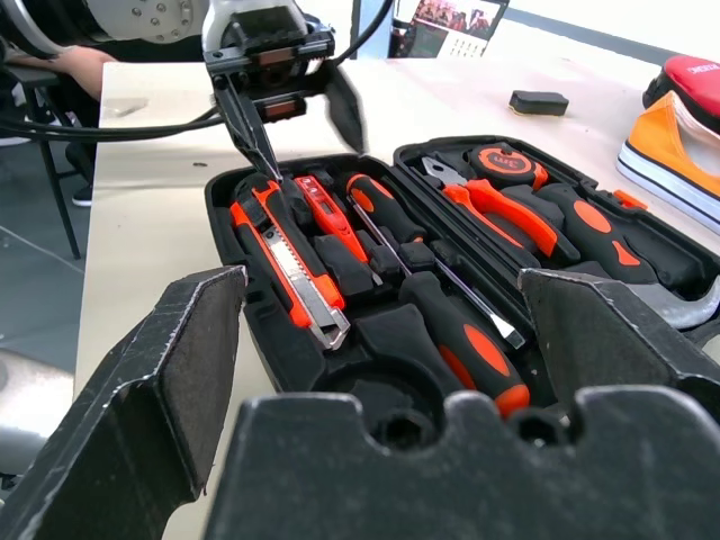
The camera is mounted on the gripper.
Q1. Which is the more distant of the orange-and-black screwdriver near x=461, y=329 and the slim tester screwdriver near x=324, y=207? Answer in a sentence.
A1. Depth comparison of the orange-and-black screwdriver near x=461, y=329 and the slim tester screwdriver near x=324, y=207: the farther is the slim tester screwdriver.

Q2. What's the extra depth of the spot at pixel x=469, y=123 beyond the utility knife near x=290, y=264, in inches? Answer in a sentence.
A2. Along the depth axis, the spot at pixel x=469, y=123 lies beyond the utility knife near x=290, y=264 by 10.8 inches.

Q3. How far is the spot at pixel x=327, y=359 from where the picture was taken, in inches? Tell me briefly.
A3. The spot at pixel x=327, y=359 sits 8.2 inches from the camera.

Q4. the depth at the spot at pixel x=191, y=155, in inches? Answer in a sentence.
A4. The distance between the lens and the spot at pixel x=191, y=155 is 15.2 inches.

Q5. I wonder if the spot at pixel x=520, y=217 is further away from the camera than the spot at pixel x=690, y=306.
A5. Yes

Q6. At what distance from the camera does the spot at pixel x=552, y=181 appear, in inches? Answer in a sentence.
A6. Along the camera's viewing axis, the spot at pixel x=552, y=181 is 14.5 inches out.

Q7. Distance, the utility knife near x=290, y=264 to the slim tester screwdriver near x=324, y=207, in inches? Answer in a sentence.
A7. The Euclidean distance from the utility knife near x=290, y=264 to the slim tester screwdriver near x=324, y=207 measures 2.7 inches.

